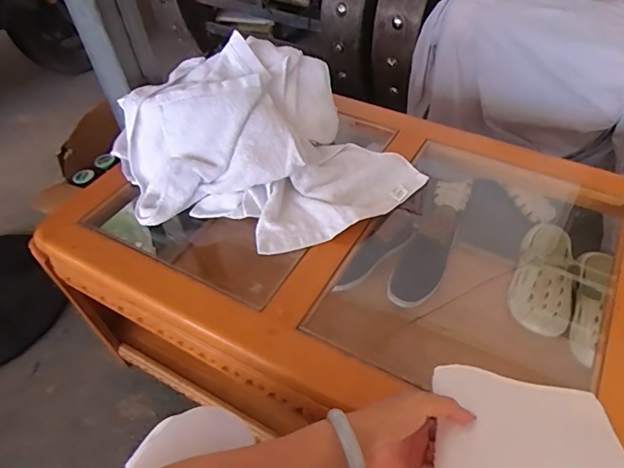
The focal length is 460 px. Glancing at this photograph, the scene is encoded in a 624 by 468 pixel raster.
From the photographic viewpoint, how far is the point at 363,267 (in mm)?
1017

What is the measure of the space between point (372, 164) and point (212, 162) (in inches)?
10.04

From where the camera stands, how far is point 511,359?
869mm

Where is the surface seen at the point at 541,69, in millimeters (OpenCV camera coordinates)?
(517, -371, 1001)

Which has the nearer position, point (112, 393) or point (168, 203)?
point (168, 203)

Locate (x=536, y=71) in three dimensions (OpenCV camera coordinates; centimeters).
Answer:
(50.8, -36.7, 100.7)

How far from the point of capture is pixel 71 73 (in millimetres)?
1867

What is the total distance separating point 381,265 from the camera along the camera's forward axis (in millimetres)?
1005

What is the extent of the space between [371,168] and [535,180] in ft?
2.038

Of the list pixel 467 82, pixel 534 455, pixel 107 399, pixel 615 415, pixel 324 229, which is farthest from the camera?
pixel 467 82

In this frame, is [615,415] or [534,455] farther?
[615,415]

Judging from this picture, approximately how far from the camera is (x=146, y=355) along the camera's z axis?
0.908 m

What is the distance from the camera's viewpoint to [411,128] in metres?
0.849

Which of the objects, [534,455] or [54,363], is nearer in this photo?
[534,455]

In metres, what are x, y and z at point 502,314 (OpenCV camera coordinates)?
(0.380, 0.161, 0.893)

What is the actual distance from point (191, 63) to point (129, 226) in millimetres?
485

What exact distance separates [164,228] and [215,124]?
17.8cm

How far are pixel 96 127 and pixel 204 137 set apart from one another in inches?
21.18

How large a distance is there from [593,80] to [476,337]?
2.024 ft

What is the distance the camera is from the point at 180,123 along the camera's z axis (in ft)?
2.278

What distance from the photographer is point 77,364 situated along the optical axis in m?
0.993

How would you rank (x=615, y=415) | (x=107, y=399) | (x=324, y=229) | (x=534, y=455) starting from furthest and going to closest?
(x=107, y=399) > (x=324, y=229) > (x=615, y=415) > (x=534, y=455)

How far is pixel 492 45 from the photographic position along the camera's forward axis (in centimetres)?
100.0
